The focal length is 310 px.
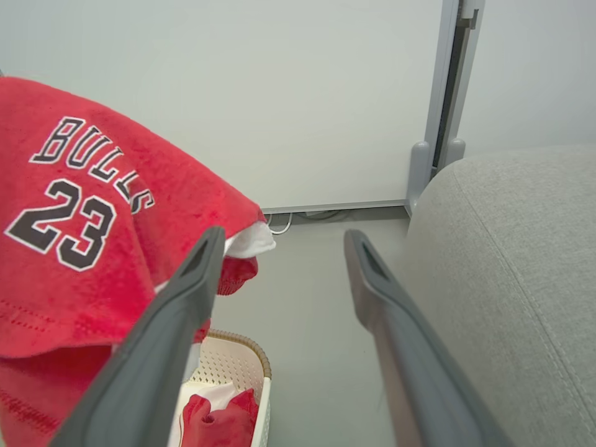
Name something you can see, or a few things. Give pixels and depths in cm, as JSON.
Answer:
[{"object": "cream basket", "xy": [256, 354], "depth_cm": 43.1}]

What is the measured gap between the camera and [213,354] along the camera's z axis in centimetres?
48.7

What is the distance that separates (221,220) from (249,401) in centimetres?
43.3

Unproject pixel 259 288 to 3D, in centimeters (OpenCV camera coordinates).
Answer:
(-9.5, 15.9, 72.7)

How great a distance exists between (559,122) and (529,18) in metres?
0.252

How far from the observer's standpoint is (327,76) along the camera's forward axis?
2.097ft

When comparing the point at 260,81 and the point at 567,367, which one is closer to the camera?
the point at 567,367

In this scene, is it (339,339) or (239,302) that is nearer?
(339,339)

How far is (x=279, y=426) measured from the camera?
0.490m

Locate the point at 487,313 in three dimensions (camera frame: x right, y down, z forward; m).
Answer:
(0.173, 0.082, 0.279)

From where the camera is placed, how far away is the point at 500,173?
1.257 feet

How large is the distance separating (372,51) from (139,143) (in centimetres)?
60.4

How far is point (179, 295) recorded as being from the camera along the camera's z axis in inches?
2.97

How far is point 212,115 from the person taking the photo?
2.276ft

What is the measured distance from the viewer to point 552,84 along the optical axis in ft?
2.065

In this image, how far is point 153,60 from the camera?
0.624 meters

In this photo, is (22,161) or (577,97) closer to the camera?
(22,161)

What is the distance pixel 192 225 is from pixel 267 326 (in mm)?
546
